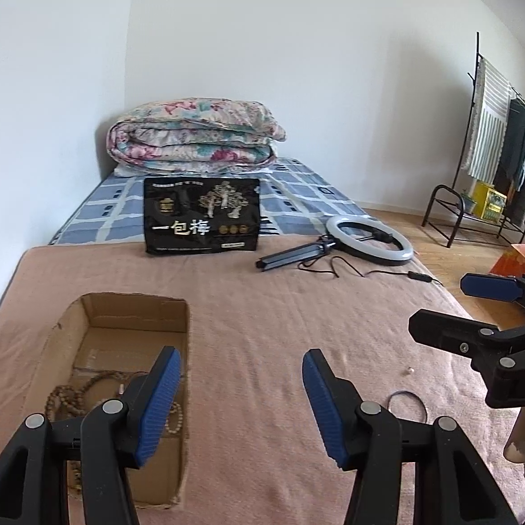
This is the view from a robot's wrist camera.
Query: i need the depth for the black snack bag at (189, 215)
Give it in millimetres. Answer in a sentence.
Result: The depth of the black snack bag at (189, 215) is 522 mm.
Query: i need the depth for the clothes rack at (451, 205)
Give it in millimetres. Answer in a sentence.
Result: The depth of the clothes rack at (451, 205) is 1570 mm.
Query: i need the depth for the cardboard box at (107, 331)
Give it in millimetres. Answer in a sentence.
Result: The depth of the cardboard box at (107, 331) is 366 mm.
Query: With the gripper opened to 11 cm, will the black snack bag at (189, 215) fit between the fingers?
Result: No
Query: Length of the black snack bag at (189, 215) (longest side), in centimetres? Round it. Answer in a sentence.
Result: At its longest, the black snack bag at (189, 215) measures roughly 23 cm.
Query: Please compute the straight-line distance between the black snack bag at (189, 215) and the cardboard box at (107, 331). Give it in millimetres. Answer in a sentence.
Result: The Euclidean distance from the black snack bag at (189, 215) to the cardboard box at (107, 331) measures 272 mm.
